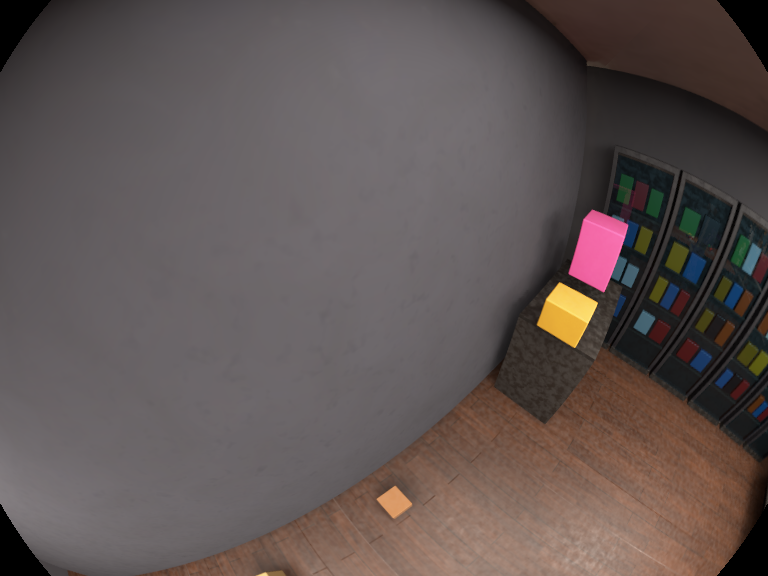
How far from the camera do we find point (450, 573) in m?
1.037

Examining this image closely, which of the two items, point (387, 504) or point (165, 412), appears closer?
point (165, 412)

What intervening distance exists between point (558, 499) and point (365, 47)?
9.303 ft

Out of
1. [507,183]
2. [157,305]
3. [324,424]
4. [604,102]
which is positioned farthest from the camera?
[604,102]

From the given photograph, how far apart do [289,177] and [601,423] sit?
301.0cm

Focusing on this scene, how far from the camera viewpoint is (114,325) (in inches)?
15.29

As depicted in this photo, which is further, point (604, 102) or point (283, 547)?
point (604, 102)

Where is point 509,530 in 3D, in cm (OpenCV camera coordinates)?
(93.5, 180.7, 122.5)

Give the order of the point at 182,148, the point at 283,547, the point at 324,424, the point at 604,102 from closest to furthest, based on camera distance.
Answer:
the point at 182,148 → the point at 324,424 → the point at 283,547 → the point at 604,102

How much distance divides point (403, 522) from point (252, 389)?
1.683 metres

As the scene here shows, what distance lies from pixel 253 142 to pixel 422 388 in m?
1.492

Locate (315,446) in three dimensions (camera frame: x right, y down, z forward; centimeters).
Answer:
(-33.4, 77.2, 110.5)

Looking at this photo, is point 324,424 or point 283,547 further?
point 283,547

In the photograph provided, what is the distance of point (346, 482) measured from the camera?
1.590 metres

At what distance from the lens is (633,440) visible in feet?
4.680

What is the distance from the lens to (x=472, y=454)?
1818 millimetres

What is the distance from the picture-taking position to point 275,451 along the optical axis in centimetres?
93.9

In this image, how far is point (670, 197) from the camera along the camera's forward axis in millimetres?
1213

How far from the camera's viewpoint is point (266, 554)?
1.166 metres

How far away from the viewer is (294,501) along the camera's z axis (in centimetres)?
128.1

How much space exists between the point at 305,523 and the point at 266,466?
1132 millimetres

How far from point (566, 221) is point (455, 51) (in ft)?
7.169

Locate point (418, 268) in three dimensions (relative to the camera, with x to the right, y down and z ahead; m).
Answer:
(0.129, -0.073, 0.982)
